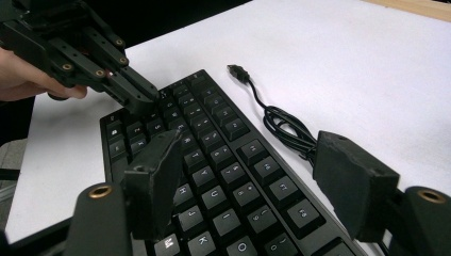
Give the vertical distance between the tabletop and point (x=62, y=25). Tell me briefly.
Relative to the tabletop, the height of point (x=62, y=25) is 10.6 cm.
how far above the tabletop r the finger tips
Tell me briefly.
The fingertips are 7.3 cm off the tabletop.
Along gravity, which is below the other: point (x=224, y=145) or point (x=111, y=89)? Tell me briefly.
The one that's lower is point (x=224, y=145).
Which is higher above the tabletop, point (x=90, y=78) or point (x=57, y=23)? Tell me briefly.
The one that's higher is point (x=57, y=23).
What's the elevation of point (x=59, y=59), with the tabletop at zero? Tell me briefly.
Relative to the tabletop, the height of point (x=59, y=59) is 9.1 cm.
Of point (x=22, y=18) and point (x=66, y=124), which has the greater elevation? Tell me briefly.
Of point (x=22, y=18) and point (x=66, y=124), point (x=22, y=18) is higher.
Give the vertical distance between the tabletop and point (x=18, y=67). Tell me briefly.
Measured up from the tabletop, point (x=18, y=67) is at 8.6 cm.
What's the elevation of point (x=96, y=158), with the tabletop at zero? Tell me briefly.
Relative to the tabletop, the height of point (x=96, y=158) is 0.0 cm.
